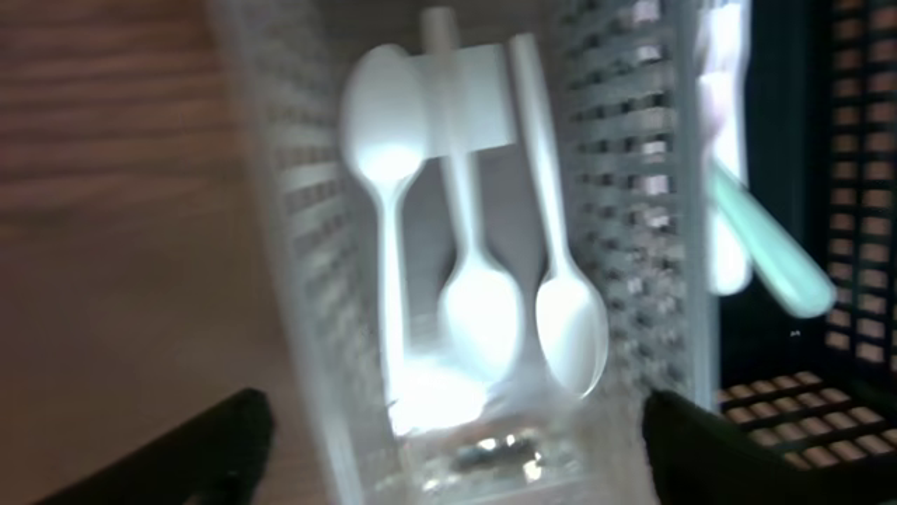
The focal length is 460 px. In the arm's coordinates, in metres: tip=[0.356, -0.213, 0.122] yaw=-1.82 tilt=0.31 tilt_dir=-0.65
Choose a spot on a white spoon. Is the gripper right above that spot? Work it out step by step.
White spoon: at (571, 314)
Spot straight below the gripper: (416, 276)
Error right in the picture ≈ 0.076 m
Error up in the picture ≈ -0.019 m
Picture right, in the arm's axes = (cos(yaw), sin(yaw)) = (cos(-1.82), sin(-1.82)) = (-0.247, -0.969)
Picture up, in the arm's axes = (-sin(yaw), cos(yaw)) = (0.969, -0.247)
Move = error right × picture right + error up × picture up = 0.076 × (-0.247, -0.969) + (-0.019) × (0.969, -0.247) = (-0.037, -0.069) m
Goal = tip + move = (0.356, -0.213) + (-0.037, -0.069) = (0.319, -0.282) m
Distance to move = √((-0.037)² + (-0.069)²) = 0.078 m
Lined up (within 0.02 m)? 0.078 ≥ 0.02, so no
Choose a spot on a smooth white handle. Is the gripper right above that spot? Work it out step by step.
Smooth white handle: at (524, 51)
Spot straight below the gripper: (416, 276)
Error right in the picture ≈ 0.049 m
Error up in the picture ≈ 0.105 m
Picture right, in the arm's axes = (cos(yaw), sin(yaw)) = (cos(-1.82), sin(-1.82)) = (-0.247, -0.969)
Picture up, in the arm's axes = (-sin(yaw), cos(yaw)) = (0.969, -0.247)
Move = error right × picture right + error up × picture up = 0.049 × (-0.247, -0.969) + 0.105 × (0.969, -0.247) = (0.090, -0.073) m
Goal = tip + move = (0.356, -0.213) + (0.090, -0.073) = (0.446, -0.286) m
Distance to move = √(0.090² + (-0.073)²) = 0.116 m
Lined up (within 0.02 m)? 0.116 ≥ 0.02, so no
